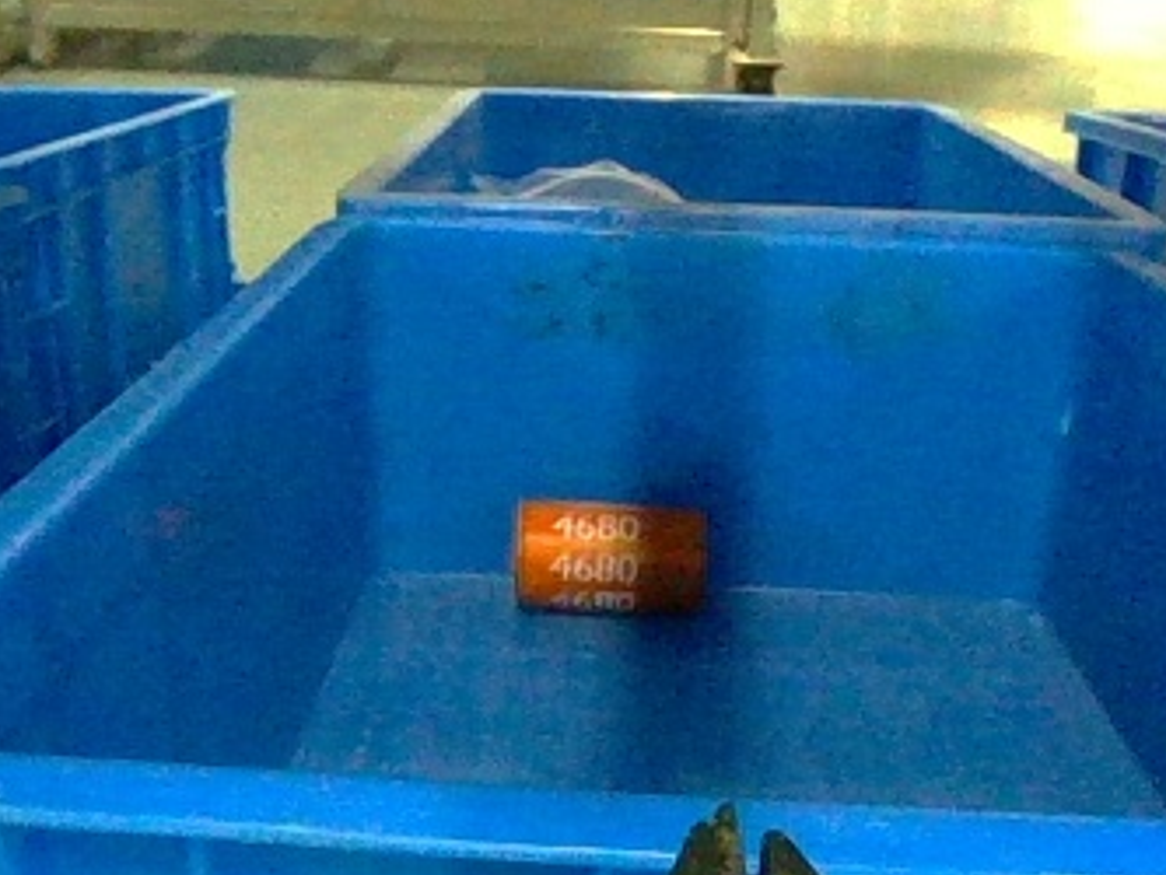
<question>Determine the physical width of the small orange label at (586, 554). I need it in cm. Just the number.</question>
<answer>4.5</answer>
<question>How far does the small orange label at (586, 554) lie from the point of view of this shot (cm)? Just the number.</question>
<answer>57.4</answer>
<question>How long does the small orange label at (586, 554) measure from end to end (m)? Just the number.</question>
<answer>0.077</answer>
